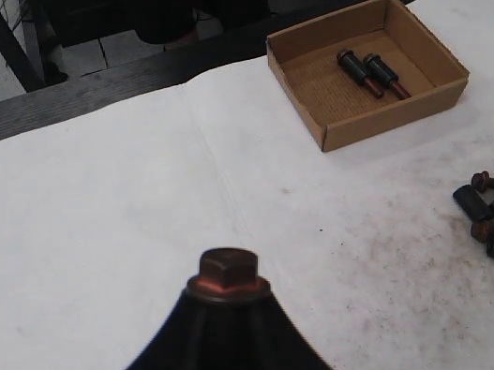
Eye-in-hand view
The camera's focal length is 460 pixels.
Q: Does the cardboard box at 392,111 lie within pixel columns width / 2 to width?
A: yes
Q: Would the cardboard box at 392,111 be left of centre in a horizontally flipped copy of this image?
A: yes
